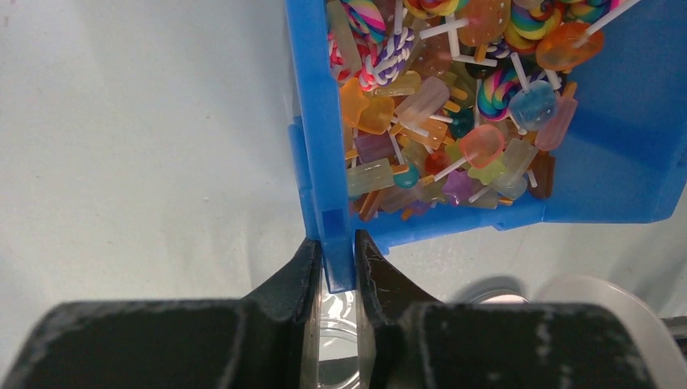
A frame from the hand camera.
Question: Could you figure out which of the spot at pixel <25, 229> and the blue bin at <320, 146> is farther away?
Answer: the spot at pixel <25, 229>

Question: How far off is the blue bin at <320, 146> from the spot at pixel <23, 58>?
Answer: approx 170 millimetres

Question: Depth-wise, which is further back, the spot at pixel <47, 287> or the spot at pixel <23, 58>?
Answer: The spot at pixel <47, 287>.

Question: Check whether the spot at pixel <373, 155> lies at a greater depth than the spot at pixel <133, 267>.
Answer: no

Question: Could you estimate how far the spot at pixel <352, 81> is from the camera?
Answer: Approximately 162 millimetres.

